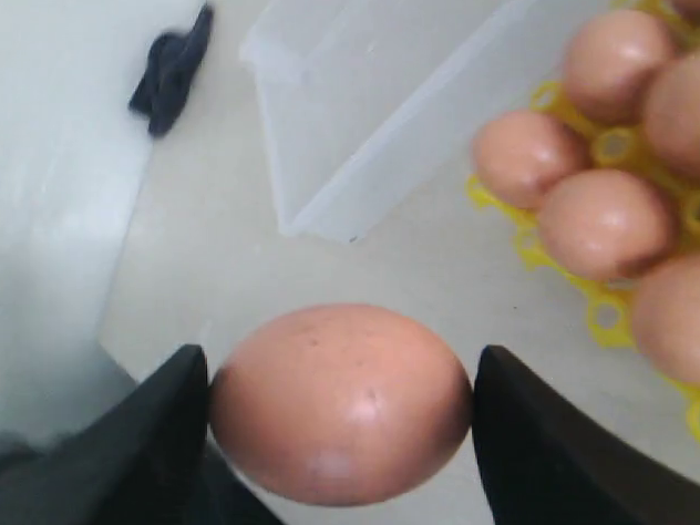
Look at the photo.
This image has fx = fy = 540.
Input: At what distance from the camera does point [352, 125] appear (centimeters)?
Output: About 45cm
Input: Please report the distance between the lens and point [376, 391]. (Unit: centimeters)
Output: About 10cm
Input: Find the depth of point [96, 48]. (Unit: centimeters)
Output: About 85cm
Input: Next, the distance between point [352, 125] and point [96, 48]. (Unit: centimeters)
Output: About 61cm
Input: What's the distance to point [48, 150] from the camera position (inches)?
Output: About 33in
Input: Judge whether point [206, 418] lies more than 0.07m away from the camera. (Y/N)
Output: Y
